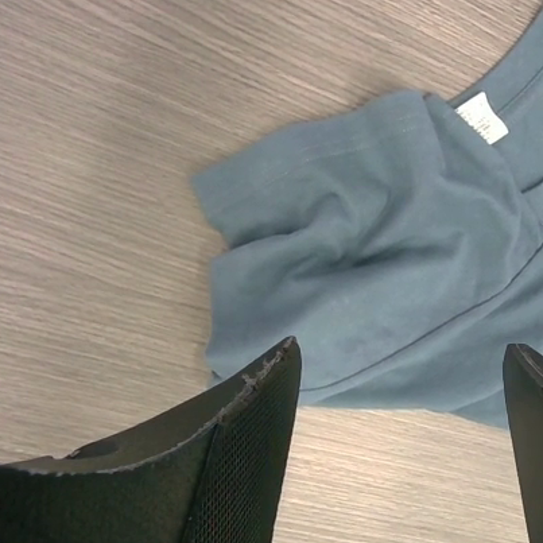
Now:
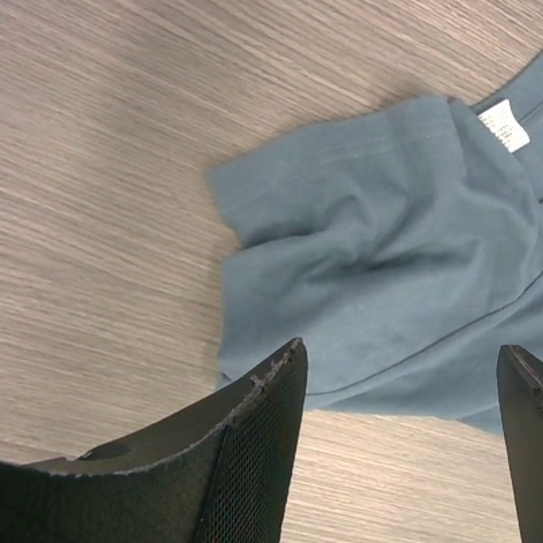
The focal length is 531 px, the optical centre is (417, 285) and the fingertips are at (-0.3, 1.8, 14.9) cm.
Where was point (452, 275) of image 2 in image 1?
[437, 267]
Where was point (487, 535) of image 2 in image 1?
[488, 529]
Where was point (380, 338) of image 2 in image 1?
[369, 333]
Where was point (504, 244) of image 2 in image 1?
[488, 235]
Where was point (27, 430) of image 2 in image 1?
[25, 437]
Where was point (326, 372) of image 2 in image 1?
[316, 368]
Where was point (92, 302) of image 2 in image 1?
[84, 308]
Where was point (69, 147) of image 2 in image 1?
[56, 158]
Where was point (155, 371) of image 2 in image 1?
[148, 374]
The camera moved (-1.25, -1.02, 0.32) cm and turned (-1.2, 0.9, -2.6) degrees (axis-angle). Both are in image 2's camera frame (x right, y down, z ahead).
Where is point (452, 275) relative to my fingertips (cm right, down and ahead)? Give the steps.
Same point in image 1: (437, 267)
Lens distortion: small
Corrected for the turn = (437, 267) rotated by (1.2, -0.9, 2.6) degrees = (430, 257)
Disparity in x = 430 - 452 = -22 px
Pixels from centre = 430 - 417 = 13 px
Depth = (focal length * move right - pixels from centre * move ahead) / disparity = (531 * (-1.25) - 13 * 0.32) / (-22) = (-663.75 - 4.16) / (-22) = -667.91 / (-22) = 30.4 cm
Right of the camera = (x - centre x) * depth / focal length = (452 - 417) * 30.4 / 531 = 2.0 cm
Down from the camera = (y - centre y) * depth / focal length = (275 - 285) * 30.4 / 531 = -0.6 cm
Offset = (right, down, depth) - fingertips = (2.0, -0.6, 30.4) - (-0.3, 1.8, 14.9) = (2.3, -2.4, 15.5) cm
If I closed now, would that point be between the fingertips? no
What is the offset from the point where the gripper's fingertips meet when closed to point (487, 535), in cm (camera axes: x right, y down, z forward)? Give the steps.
Same point in image 1: (488, 529)
Lens distortion: small
Corrected for the turn = (488, 529) rotated by (1.2, -0.9, 2.6) degrees = (468, 518)
Disparity in x = 468 - 487 = -19 px
Pixels from centre = 468 - 417 = 51 px
Depth = (focal length * move right - pixels from centre * move ahead) / disparity = (531 * (-1.25) - 51 * 0.32) / (-19) = (-663.75 - 16.32) / (-19) = -680.07 / (-19) = 35.8 cm
Right of the camera = (x - centre x) * depth / focal length = (487 - 417) * 35.8 / 531 = 4.7 cm
Down from the camera = (y - centre y) * depth / focal length = (535 - 285) * 35.8 / 531 = 16.9 cm
Offset = (right, down, depth) - fingertips = (4.7, 16.9, 35.8) - (-0.3, 1.8, 14.9) = (5.0, 15.1, 20.9) cm
If I closed now, would that point be between the fingertips? no
